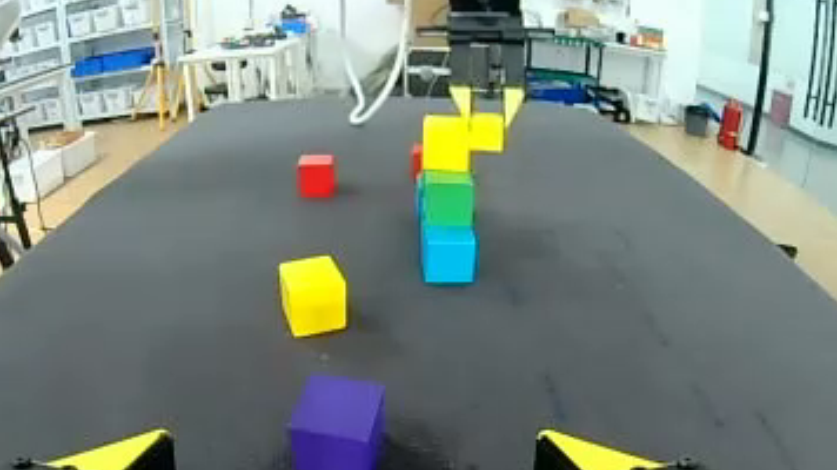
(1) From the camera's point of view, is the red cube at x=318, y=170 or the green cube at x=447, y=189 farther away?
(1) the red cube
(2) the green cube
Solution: 1
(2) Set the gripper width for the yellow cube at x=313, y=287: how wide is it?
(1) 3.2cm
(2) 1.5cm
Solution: 1
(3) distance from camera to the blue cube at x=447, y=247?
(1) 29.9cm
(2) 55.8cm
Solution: 1
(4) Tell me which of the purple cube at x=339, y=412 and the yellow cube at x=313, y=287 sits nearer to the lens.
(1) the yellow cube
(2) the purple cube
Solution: 2
